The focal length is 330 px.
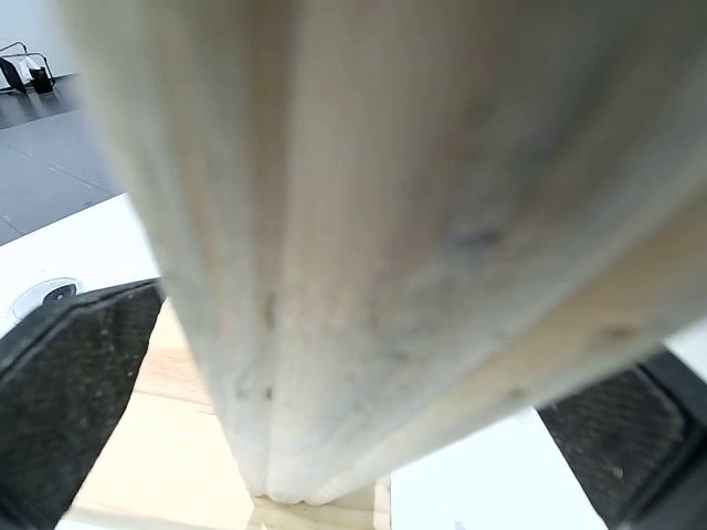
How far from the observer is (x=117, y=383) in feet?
0.24

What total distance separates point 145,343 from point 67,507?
0.110ft

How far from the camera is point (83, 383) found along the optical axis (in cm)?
6.4

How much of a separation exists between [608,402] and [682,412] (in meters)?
0.01

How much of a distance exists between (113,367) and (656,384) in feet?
0.33

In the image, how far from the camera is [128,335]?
0.08 metres

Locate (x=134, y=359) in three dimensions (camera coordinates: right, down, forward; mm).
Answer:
(-49, 19, 77)

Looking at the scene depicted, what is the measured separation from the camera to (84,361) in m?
0.06

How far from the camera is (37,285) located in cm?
31.5

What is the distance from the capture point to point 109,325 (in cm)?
7.1

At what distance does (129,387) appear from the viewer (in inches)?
2.98

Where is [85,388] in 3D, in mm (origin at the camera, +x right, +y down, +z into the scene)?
(-51, 21, 64)

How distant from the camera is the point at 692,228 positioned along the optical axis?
0.06 m

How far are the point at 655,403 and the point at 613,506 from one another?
22mm

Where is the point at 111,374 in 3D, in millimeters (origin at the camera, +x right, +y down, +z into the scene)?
(-50, 20, 71)

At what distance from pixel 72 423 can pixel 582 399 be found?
0.10 metres

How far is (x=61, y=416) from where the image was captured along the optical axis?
0.192 ft
